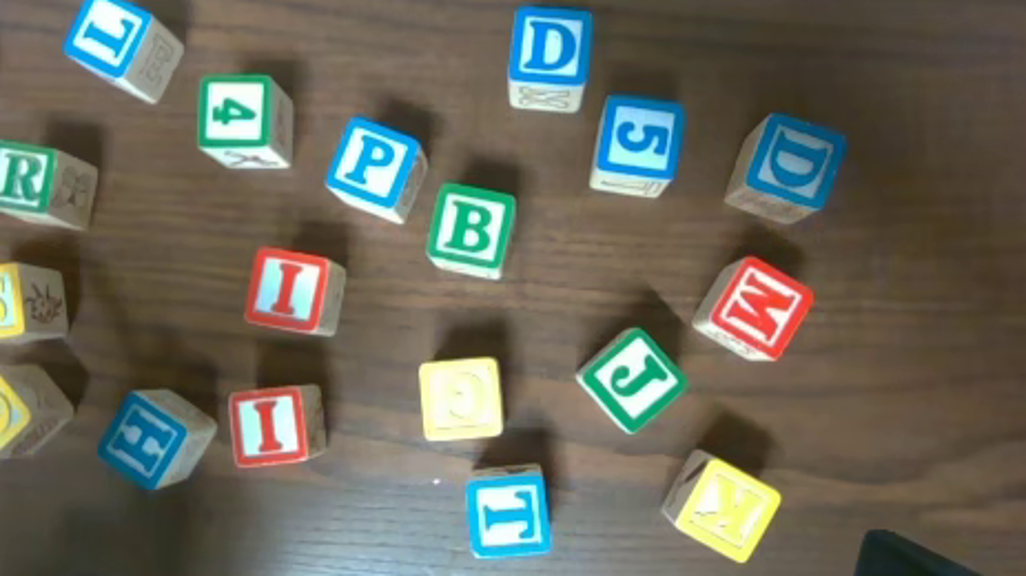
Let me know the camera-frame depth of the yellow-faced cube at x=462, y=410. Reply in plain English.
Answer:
The distance from the camera to the yellow-faced cube at x=462, y=410 is 278 mm.
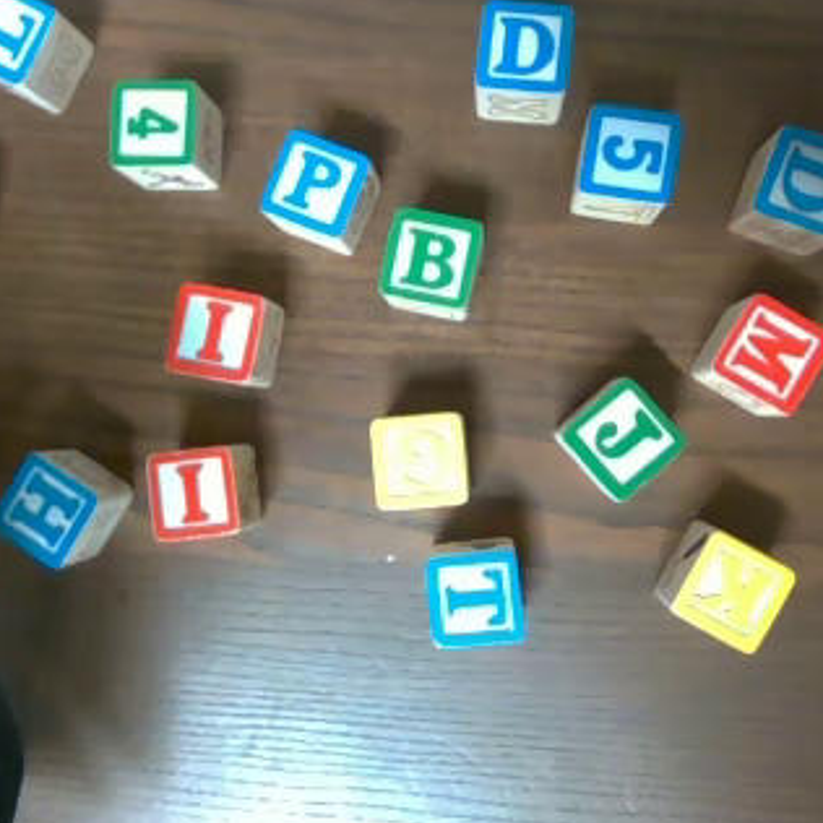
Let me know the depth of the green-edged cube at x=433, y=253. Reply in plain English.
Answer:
The distance from the camera to the green-edged cube at x=433, y=253 is 279 mm.
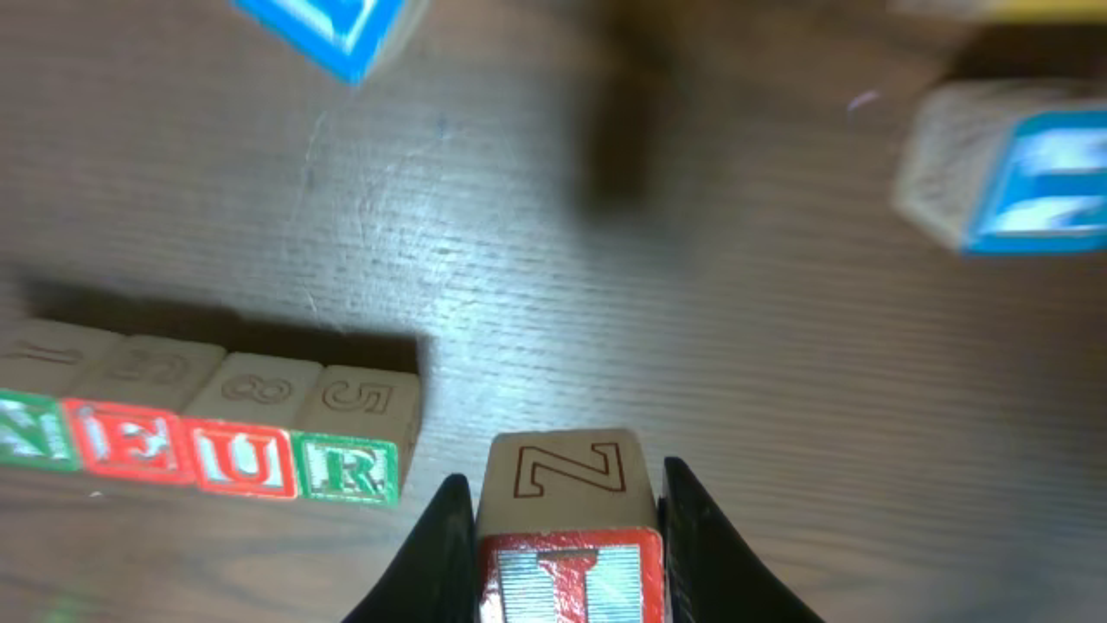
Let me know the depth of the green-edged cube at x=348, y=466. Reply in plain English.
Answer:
The distance from the camera to the green-edged cube at x=348, y=466 is 161 mm.
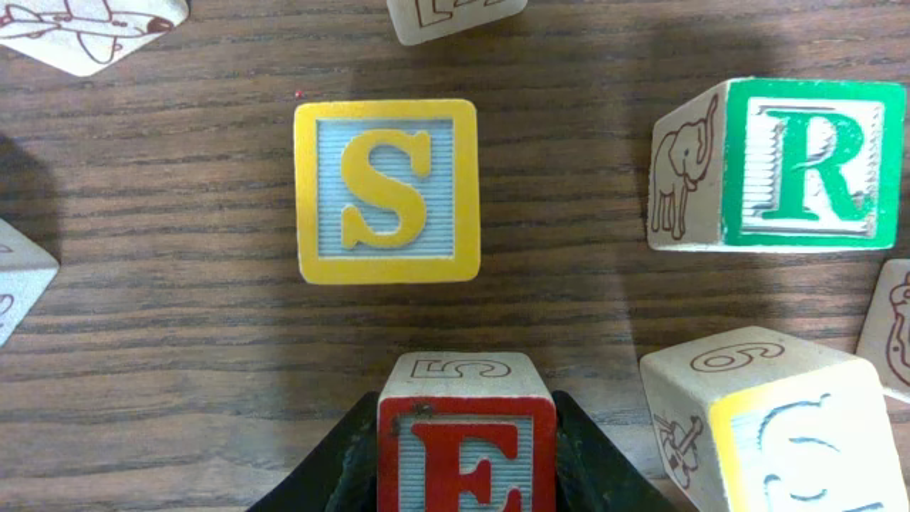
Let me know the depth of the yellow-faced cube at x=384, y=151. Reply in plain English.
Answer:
The distance from the camera to the yellow-faced cube at x=384, y=151 is 75 mm.
